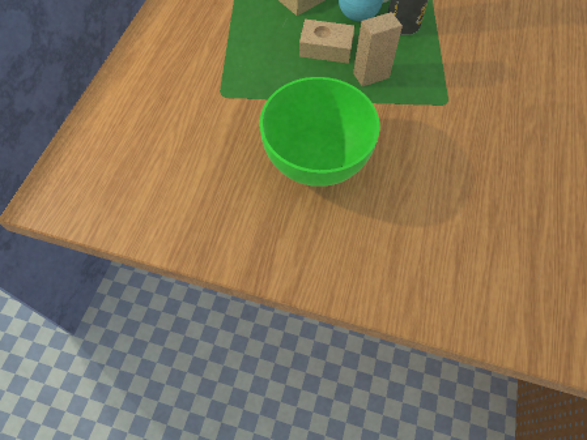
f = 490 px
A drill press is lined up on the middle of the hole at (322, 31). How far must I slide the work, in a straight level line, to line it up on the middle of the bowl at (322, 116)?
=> about 19.8 centimetres
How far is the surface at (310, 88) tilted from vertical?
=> about 5 deg
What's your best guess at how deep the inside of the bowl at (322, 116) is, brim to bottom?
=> about 7.1 centimetres
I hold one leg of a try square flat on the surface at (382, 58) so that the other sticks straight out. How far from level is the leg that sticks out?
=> about 0 deg
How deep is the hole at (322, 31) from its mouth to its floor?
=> about 0.8 centimetres
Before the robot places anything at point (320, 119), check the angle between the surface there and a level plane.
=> about 51 deg
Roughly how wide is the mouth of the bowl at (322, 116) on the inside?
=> about 13.2 centimetres
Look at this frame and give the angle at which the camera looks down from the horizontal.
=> about 64 deg
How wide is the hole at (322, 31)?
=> about 2.4 centimetres
